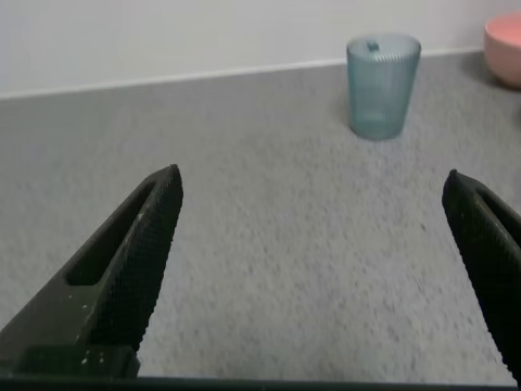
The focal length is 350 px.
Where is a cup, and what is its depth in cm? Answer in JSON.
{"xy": [382, 84], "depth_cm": 39.3}
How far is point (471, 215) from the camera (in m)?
0.104
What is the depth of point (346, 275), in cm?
31.6
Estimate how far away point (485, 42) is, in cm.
50.7
